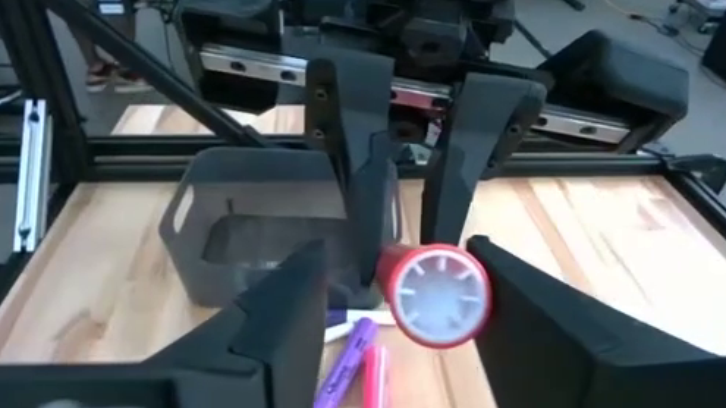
Input: Compare the depth of the spot at (5, 259) and the spot at (320, 402). Which is farther? Answer in JSON.
Output: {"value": "spot at (5, 259)"}
Input: Depth reading at the spot at (424, 376) (m)? Answer in JSON.
Output: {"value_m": 0.380}
Input: If I drew a straight line from the spot at (717, 326) to the spot at (682, 138), how long would it be (m)? Answer in JSON.
Output: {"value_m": 2.425}
